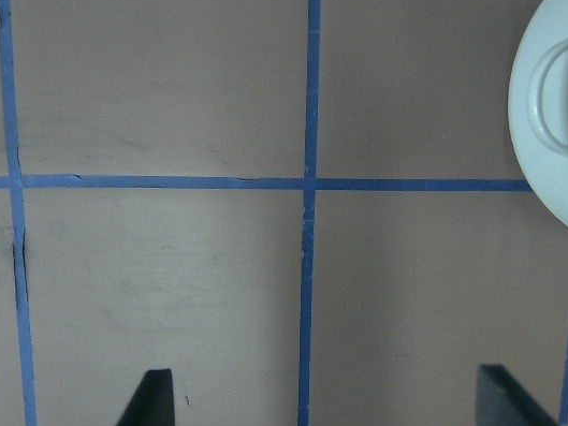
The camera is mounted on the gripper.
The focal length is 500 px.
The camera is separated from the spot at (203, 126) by 39.9 centimeters.
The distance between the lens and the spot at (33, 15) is 37.9 centimeters.
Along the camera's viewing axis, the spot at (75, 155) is 40.0 centimeters out.
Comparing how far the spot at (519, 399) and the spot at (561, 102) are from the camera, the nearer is the spot at (519, 399).
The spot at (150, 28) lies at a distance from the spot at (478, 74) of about 26.4 centimeters.
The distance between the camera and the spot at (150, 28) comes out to 38.4 centimeters.
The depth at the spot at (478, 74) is 39.9 centimeters.
